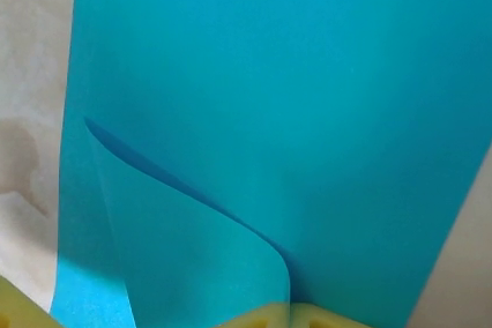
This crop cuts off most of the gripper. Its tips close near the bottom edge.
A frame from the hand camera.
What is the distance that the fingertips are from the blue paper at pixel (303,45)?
The gap is 5.6 cm.
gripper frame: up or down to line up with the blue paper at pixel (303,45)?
Go up.
